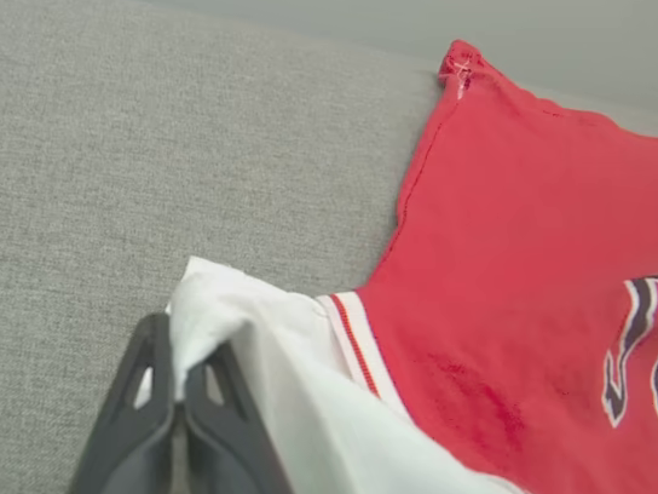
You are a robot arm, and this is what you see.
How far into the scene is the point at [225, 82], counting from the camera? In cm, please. The depth is 32.1cm.
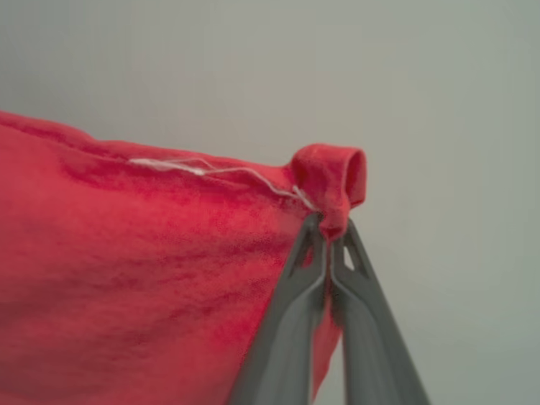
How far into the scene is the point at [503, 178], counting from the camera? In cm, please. The depth is 30.7cm.
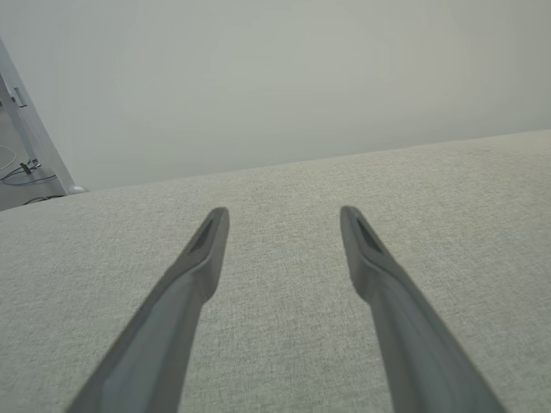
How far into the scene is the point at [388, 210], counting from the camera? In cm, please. The depth is 26.4cm.
